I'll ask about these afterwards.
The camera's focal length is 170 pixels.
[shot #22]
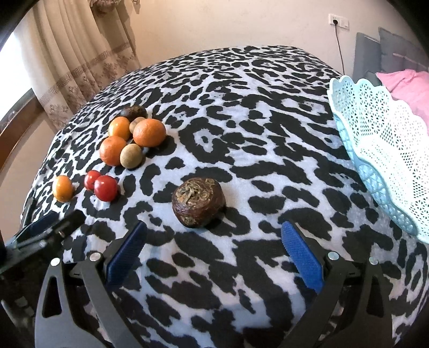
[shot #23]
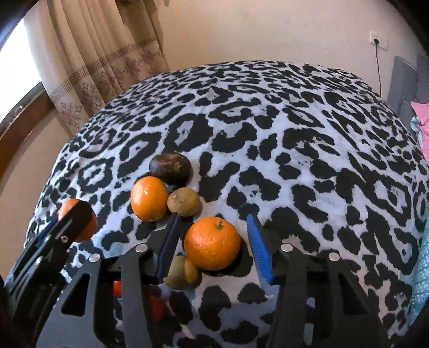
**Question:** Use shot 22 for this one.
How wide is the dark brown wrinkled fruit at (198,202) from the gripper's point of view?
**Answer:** 40 mm

